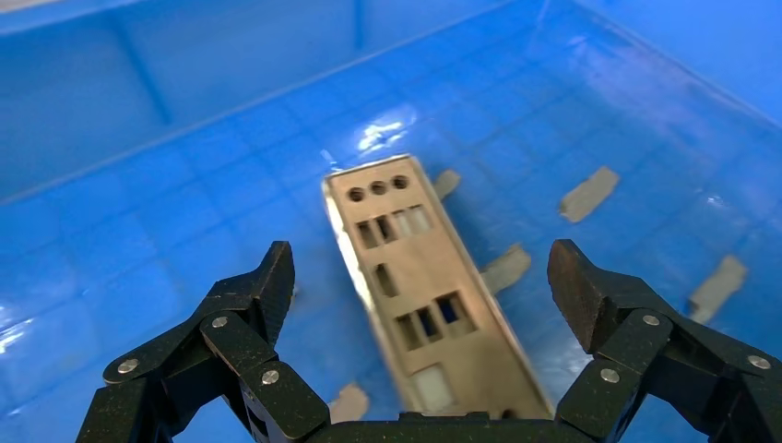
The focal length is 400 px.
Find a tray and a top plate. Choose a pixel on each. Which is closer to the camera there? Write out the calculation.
Tray: pixel (138, 138), depth: about 20.1 cm
Top plate: pixel (415, 267), depth: about 16.4 cm
Compare the depths: 16.4 < 20.1
Closer: top plate
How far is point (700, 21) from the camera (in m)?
0.255
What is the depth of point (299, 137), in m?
0.216
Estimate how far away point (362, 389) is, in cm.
15.1
